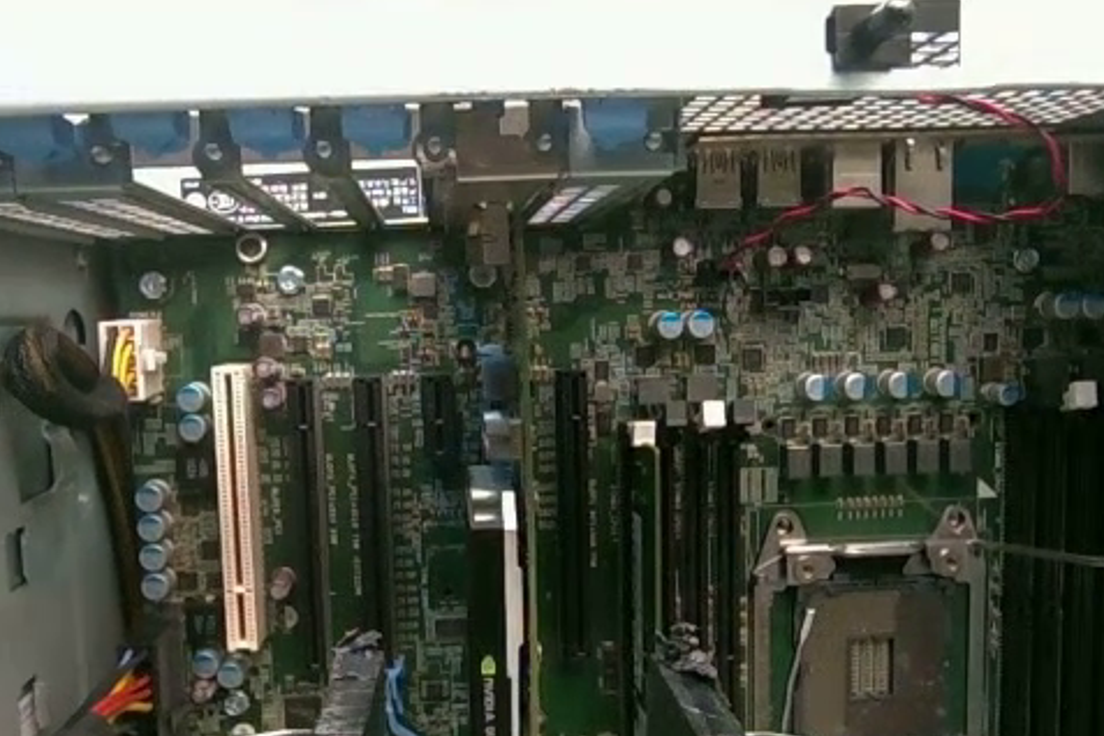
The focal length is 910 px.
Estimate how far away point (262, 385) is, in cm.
27.7
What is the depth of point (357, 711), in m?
0.12
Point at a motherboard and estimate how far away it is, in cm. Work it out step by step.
Pixel: (586, 457)
Edge pixels: (144, 585), (1008, 497)
Size in pixels = sqrt((1008 - 144)^2 + (585 - 497)^2) = 868 px
Physical size: about 27.3 cm
Distance = focal length * physical size / size in pixels = 910 * 27.3 / 868 = 28.6 cm
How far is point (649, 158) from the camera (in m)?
0.17
